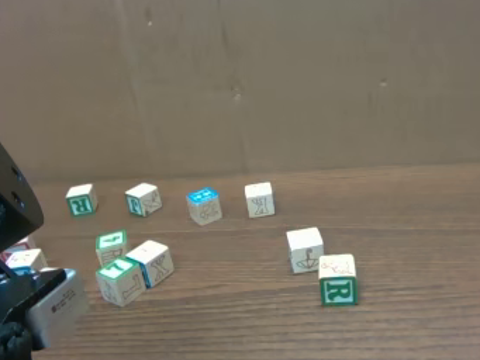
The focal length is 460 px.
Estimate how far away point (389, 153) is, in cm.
61.6
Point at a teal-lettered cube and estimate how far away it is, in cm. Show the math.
Pixel: (337, 263)
Opposite edges: (338, 255), (338, 305)
Size in the image = 305 - 255 = 50 px
True size ≈ 4.2 cm
Distance from the camera = focal length * true size / size in the image = 460 * 4.2 / 50 = 38.6 cm
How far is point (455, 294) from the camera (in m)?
0.37
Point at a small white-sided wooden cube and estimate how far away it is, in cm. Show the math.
Pixel: (306, 241)
Opposite edges: (304, 230), (308, 270)
Size in the image = sqrt((308 - 304)^2 + (270 - 230)^2) = 40 px
True size ≈ 3.7 cm
Distance from the camera = focal length * true size / size in the image = 460 * 3.7 / 40 = 42.5 cm
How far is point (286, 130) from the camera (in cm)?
62.8
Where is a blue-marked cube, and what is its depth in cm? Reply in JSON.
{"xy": [206, 211], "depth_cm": 53.4}
